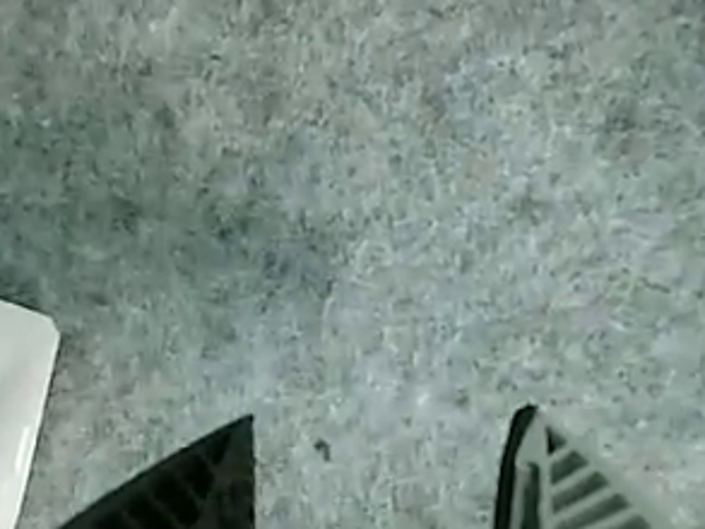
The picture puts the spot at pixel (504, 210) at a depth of 0.154 m.
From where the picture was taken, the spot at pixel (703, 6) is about 0.149 m away.
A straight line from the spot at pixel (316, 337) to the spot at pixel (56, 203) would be 0.043 m long.
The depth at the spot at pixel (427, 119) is 0.153 m.
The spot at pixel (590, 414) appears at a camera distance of 0.159 m.
